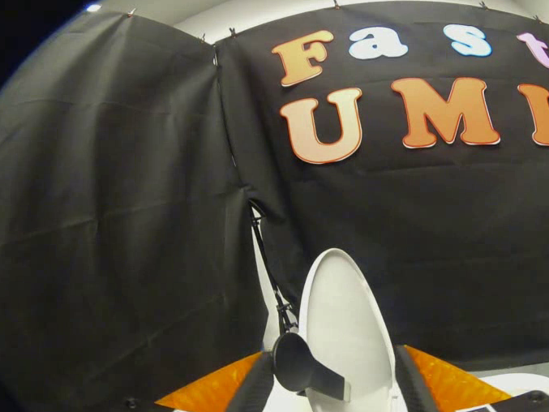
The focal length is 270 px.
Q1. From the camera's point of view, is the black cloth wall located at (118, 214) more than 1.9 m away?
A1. No

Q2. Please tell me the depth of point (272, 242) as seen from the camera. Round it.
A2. 1.40 m

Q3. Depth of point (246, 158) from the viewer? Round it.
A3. 1.32 m

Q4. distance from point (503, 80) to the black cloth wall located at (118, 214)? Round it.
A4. 1.58 m

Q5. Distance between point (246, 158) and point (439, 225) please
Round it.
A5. 0.96 m

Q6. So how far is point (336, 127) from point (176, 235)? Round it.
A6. 0.82 m

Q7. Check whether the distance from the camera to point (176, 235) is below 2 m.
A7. Yes

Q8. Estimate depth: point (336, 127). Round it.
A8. 1.08 m

